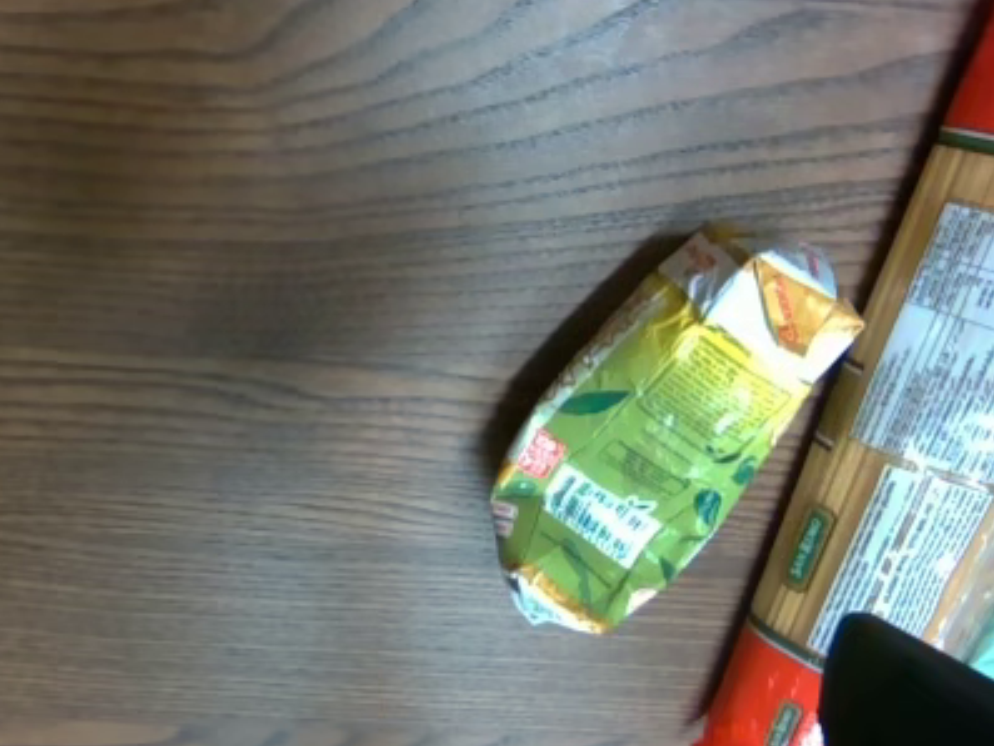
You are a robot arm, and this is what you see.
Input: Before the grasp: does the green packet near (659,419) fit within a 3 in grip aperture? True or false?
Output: true
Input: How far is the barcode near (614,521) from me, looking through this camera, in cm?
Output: about 26.3 cm
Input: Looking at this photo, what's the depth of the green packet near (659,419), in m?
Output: about 0.242 m
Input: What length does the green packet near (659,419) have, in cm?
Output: about 13.7 cm
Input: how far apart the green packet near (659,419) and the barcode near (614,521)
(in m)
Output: about 0.041 m
